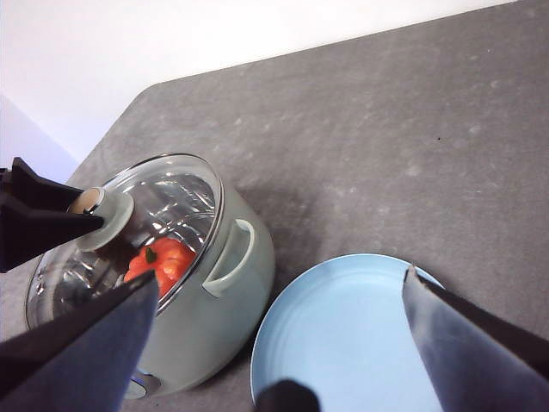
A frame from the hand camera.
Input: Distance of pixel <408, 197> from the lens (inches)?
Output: roughly 17.4 inches
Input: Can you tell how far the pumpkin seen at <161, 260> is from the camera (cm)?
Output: roughly 40.7 centimeters
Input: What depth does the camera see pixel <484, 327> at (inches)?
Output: roughly 3.6 inches
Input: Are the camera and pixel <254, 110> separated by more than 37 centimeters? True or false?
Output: true
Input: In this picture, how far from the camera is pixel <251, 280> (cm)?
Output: roughly 38.2 centimeters
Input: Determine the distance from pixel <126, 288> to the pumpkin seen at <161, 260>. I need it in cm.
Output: roughly 30.9 centimeters
